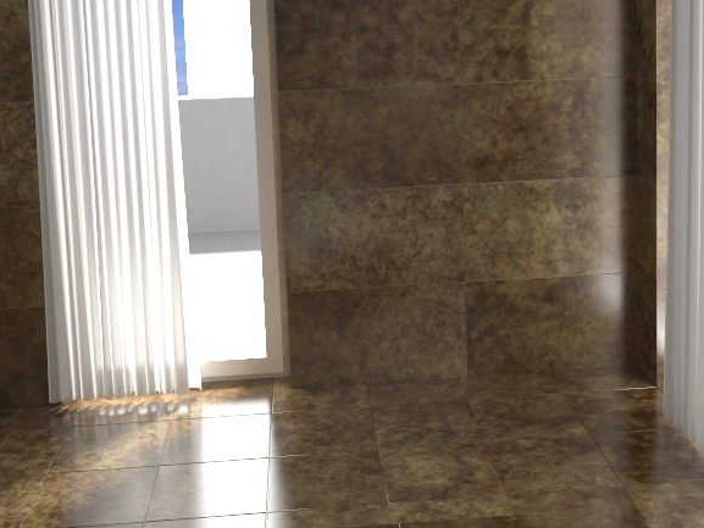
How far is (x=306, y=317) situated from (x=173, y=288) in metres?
0.48

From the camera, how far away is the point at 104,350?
3.75m

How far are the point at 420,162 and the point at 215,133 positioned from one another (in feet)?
9.00

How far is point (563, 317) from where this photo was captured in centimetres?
388

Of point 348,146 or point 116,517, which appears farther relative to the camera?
point 348,146

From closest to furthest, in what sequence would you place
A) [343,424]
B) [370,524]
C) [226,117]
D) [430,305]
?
1. [370,524]
2. [343,424]
3. [430,305]
4. [226,117]

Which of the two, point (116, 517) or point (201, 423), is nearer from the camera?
point (116, 517)

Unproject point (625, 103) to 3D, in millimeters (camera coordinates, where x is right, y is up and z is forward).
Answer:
(972, 569, 3677)

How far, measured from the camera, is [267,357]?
3.96 m

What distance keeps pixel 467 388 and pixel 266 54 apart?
1.38m

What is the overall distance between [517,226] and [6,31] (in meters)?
1.89

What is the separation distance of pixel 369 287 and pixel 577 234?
773 millimetres

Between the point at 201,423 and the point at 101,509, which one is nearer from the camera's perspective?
the point at 101,509

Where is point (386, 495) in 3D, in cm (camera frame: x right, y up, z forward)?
(10, -64, 311)

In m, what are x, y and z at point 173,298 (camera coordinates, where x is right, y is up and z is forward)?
(-0.61, -0.11, 3.71)

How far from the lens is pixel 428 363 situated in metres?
3.89

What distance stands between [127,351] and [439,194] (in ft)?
3.99

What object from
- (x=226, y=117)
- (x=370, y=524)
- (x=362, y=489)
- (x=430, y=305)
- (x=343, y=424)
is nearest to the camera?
(x=370, y=524)

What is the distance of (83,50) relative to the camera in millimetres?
3518

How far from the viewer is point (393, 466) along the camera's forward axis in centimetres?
328

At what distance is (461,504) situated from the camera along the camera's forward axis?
9.97 feet

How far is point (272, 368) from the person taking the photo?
13.0 ft

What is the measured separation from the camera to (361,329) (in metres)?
3.85
